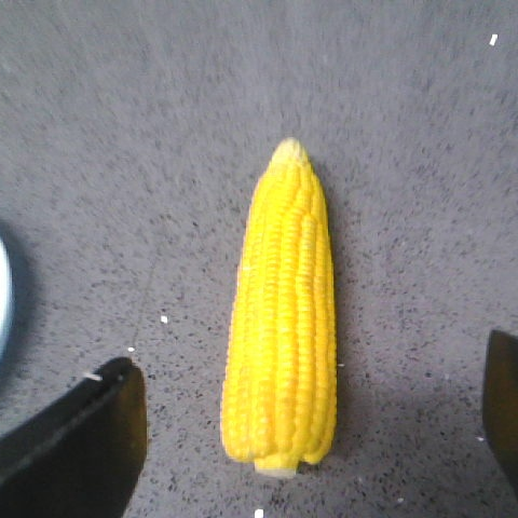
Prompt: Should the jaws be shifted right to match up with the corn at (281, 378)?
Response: No

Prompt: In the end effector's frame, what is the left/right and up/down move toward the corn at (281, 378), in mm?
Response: Left 15 millimeters and down 61 millimeters

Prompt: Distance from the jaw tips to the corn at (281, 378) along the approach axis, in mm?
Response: 94 millimeters

